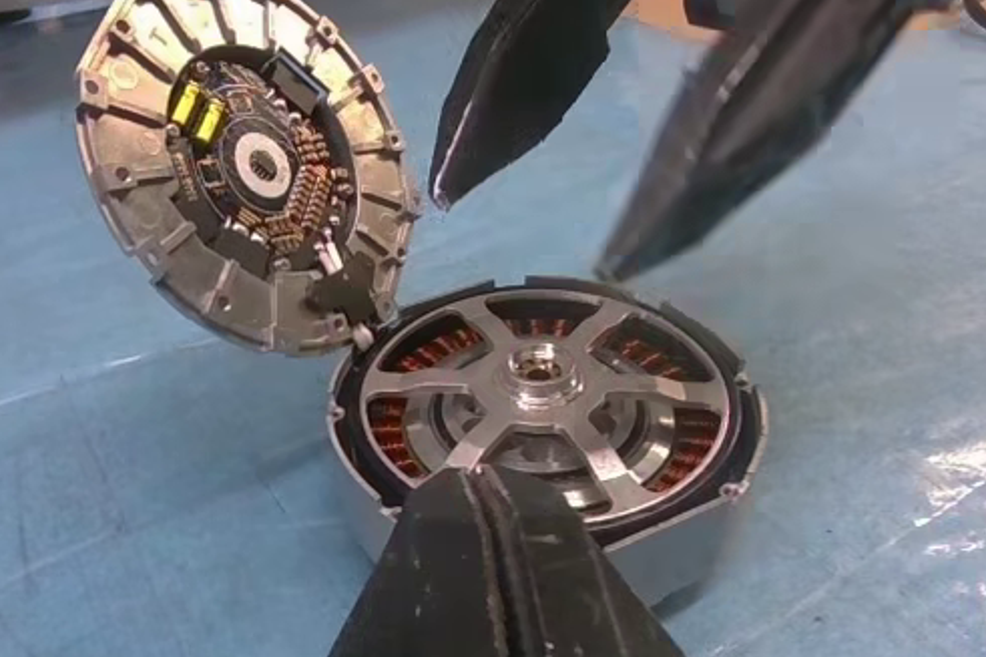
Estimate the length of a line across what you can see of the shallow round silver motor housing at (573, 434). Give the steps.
Physical size ≈ 9.0 cm
Endpoints: (332, 396), (755, 463)
Size in pixels = √((755 - 332)² + (463 - 396)²) = 428 px
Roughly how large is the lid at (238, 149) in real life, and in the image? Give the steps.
Physical size ≈ 9.0 cm
Endpoints: (100, 23), (395, 293)
Size in pixels = √((395 - 100)² + (293 - 23)²) = 400 px
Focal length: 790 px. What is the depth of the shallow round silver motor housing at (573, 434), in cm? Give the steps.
Distance = focal length × physical size / size in pixels = 790 × 9.0 / 428 = 16.6 cm
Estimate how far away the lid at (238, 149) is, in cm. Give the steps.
Distance = focal length × physical size / size in pixels = 790 × 9.0 / 400 = 17.8 cm
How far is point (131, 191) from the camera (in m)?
0.17
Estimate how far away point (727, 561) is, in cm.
18.0
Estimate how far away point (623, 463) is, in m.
0.16
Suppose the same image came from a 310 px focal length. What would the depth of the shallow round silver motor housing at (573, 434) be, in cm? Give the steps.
Distance = focal length × physical size / size in pixels = 310 × 9.0 / 428 = 6.5 cm
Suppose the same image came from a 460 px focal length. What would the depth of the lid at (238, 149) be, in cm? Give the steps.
Distance = focal length × physical size / size in pixels = 460 × 9.0 / 400 = 10.3 cm
